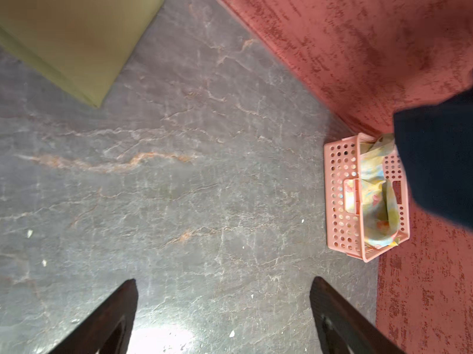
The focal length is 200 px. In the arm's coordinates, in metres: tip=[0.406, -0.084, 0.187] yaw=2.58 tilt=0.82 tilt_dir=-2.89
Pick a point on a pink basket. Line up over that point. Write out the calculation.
Pink basket: pixel (345, 224)
Spot straight below the gripper: (136, 233)
Error right in the image: about 0.422 m
Error up in the image: about -0.018 m (measured parallel to the ground, though from here the point appears above the landing spot)
Image right, in the arm's axes = (cos(yaw), sin(yaw)) = (cos(2.58), sin(2.58)) = (-0.846, 0.533)
Image up, in the arm's axes = (-sin(yaw), cos(yaw)) = (-0.533, -0.846)
Move = error right * image right + error up * image up = 0.422 * (-0.846, 0.533) + (-0.018) * (-0.533, -0.846) = (-0.347, 0.240) m
Goal = tip + move = (0.406, -0.084) + (-0.347, 0.240) = (0.059, 0.156) m
Length of the move = sqrt((-0.347)^2 + 0.240^2) = 0.422 m
Already lined up (within 0.02 m)? 0.422 >= 0.02, so no
